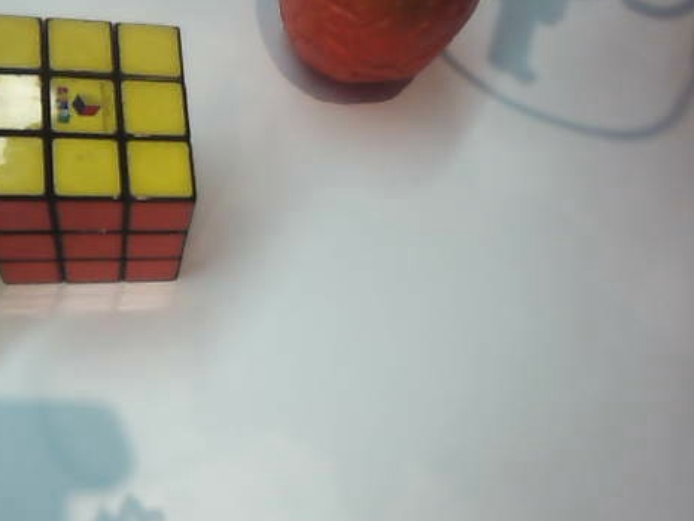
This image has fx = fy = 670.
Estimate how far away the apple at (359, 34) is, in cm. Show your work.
Real size ≈ 6.0 cm
Edge pixels: (288, 34), (456, 34)
Apparent size = 456 − 288 = 168 px
Distance = focal length × real size / apparent size = 670 × 6.0 / 168 = 23.9 cm
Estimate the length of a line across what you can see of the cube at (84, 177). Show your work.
Real size ≈ 7.7 cm
Edge pixels: (81, 19), (86, 281)
Apparent size = √((86 − 81)² + (281 − 19)²) = 262 px
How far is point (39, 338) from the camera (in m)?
0.219
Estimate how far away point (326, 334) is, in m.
0.241
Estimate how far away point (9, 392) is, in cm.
21.3
